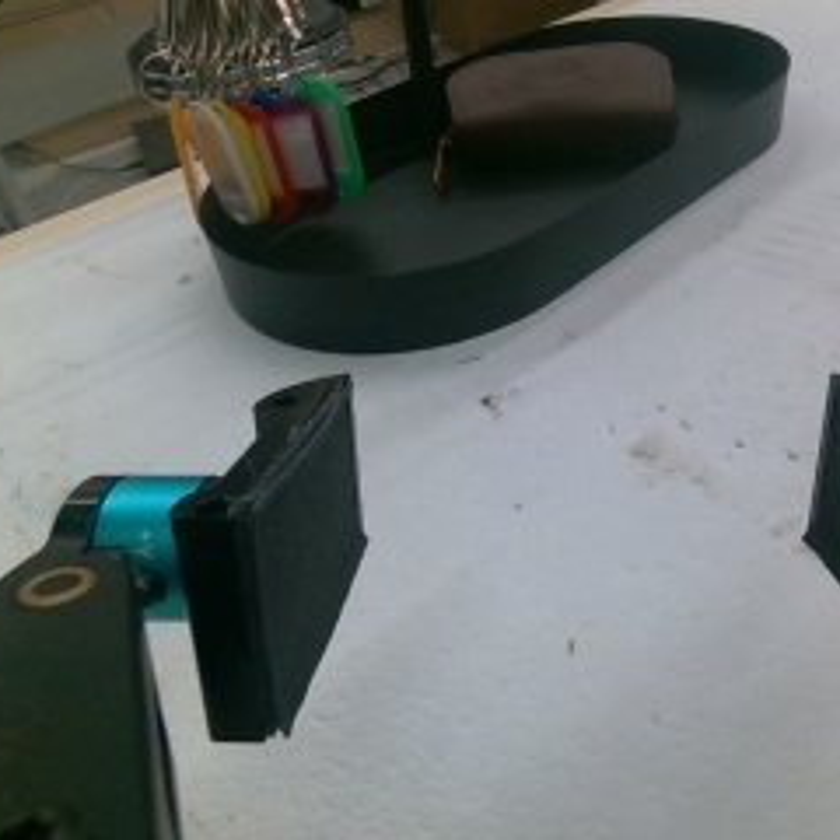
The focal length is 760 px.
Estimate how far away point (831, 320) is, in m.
0.25
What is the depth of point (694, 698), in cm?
15.8
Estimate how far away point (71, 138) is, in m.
2.08
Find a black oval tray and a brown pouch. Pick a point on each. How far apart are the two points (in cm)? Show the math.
Black oval tray: at (432, 246), depth: about 30.8 cm
Brown pouch: at (568, 106), depth: about 33.7 cm
Offset in the image plane: about 9.0 cm
Depth offset = 33.7 - 30.8 = 2.9 cm
Distance = sqrt(offset in the image plane^2 + depth offset^2) = sqrt(9.0^2 + 2.9^2) = 9.5 cm
